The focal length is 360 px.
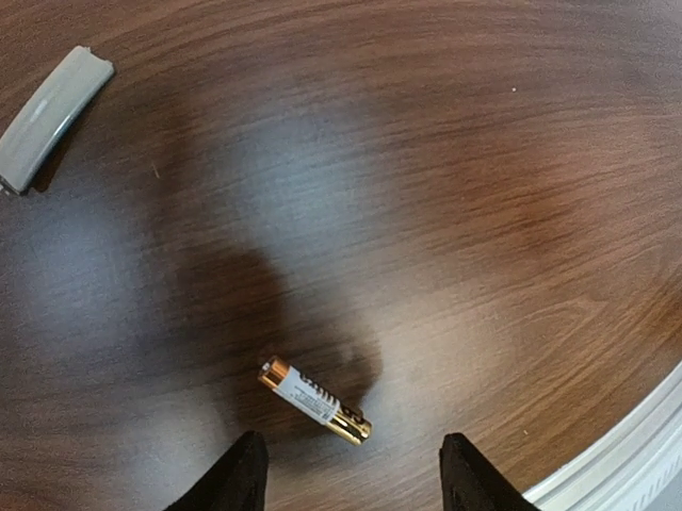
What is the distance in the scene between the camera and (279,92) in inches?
4.43

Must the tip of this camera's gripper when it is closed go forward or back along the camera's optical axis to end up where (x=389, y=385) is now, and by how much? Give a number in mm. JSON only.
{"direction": "forward", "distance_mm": 33}

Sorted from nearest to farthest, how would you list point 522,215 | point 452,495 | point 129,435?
point 452,495, point 129,435, point 522,215

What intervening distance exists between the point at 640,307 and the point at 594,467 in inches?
3.99

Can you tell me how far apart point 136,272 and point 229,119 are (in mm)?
60

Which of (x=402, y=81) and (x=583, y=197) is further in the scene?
(x=583, y=197)

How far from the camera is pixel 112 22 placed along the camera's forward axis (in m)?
0.096

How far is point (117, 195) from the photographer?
0.102 meters

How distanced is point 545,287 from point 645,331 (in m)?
0.101

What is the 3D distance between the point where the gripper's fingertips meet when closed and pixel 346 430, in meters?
0.023

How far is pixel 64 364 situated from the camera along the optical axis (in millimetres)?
98

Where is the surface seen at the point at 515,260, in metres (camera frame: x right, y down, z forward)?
(0.068, -0.003, 0.136)

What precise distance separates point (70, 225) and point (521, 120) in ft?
0.598

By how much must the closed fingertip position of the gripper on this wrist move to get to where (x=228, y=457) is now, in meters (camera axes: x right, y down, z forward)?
(-0.031, -0.006, -0.017)

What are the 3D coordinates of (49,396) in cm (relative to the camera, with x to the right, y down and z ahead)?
(-11.4, 4.9, 9.7)

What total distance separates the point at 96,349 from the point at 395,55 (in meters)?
0.154

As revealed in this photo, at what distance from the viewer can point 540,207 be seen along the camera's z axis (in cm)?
13.9

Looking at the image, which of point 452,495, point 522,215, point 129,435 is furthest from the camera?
point 522,215

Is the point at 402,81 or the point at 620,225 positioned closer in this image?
the point at 402,81

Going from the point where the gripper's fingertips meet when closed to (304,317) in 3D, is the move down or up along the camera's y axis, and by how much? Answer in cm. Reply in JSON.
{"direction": "up", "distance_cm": 3.6}

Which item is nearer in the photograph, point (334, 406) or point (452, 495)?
point (452, 495)

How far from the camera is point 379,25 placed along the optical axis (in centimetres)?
12.0

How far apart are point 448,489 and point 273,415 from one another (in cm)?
6.4

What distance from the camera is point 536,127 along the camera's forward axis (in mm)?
137

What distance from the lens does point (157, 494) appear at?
107mm

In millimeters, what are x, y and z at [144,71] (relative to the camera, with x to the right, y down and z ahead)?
(-73, -70, 101)

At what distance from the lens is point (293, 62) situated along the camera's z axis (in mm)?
113
